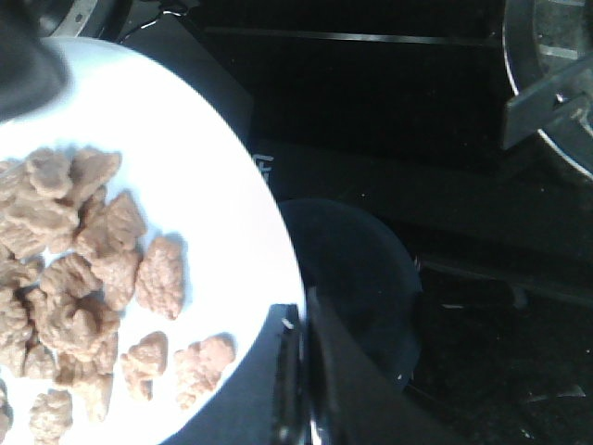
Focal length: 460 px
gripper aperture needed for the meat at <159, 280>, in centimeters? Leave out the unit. 1.4
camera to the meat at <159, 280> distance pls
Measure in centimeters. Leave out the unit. 13.9
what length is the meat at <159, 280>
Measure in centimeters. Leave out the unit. 2.3
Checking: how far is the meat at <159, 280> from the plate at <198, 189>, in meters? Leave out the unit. 0.031
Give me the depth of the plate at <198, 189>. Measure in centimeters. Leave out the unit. 13.2
